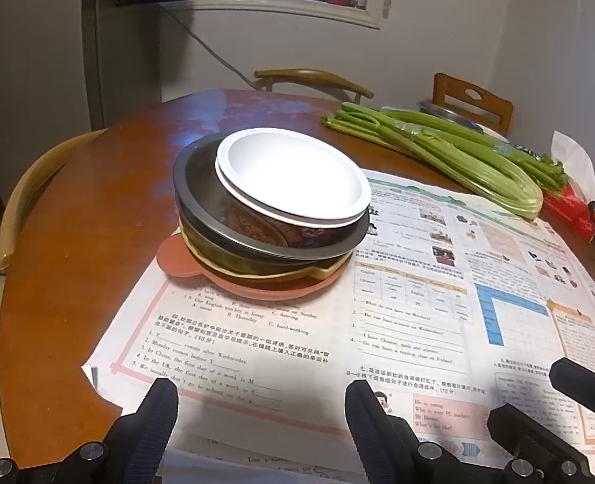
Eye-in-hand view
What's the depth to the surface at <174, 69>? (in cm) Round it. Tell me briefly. About 126 centimetres from the camera.
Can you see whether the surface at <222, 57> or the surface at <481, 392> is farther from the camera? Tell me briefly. Probably the surface at <222, 57>.
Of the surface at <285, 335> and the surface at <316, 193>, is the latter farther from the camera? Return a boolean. true
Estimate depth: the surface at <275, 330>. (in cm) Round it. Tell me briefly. Looks like 22 centimetres.
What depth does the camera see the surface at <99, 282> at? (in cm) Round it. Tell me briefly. Estimated at 22 centimetres.
